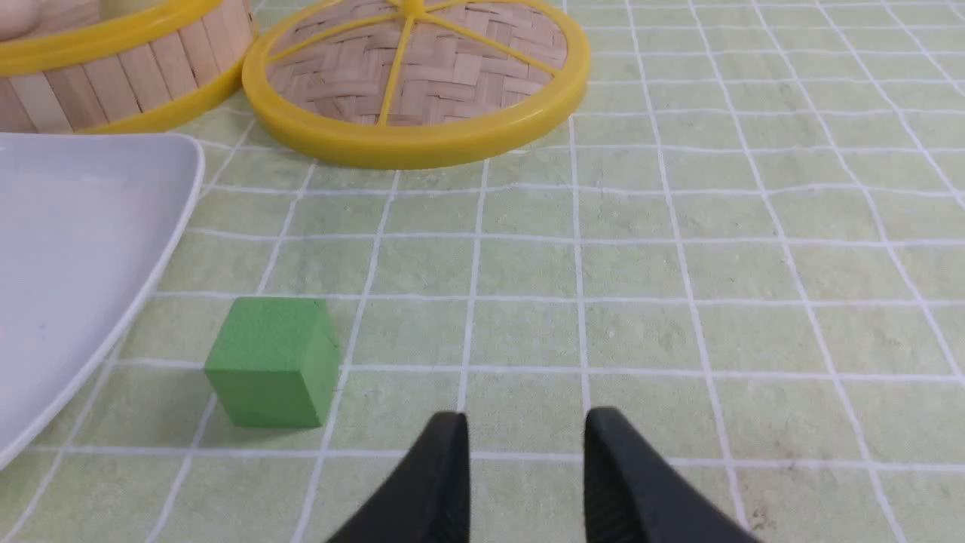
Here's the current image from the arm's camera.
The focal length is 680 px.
**Question:** 2 centimetres wide hole, the green cube pass or not
A: No
B: Yes
**Answer:** A: No

